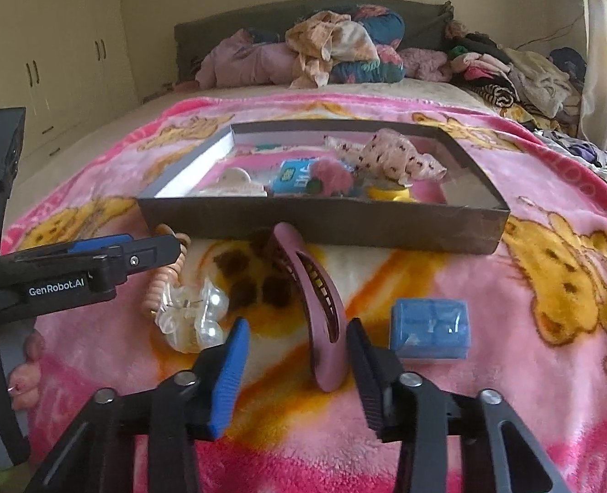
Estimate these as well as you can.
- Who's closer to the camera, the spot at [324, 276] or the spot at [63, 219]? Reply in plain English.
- The spot at [324, 276], by the look of it.
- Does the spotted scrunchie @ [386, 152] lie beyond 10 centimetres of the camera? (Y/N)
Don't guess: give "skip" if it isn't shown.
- Y.
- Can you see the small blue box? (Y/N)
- Y.
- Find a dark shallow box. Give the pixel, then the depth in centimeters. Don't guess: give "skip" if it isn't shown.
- [323, 226], 19.4 centimetres
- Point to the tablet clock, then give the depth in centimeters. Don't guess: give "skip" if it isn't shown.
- skip
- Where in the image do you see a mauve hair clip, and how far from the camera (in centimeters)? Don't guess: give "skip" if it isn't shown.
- [313, 294], 14.1 centimetres
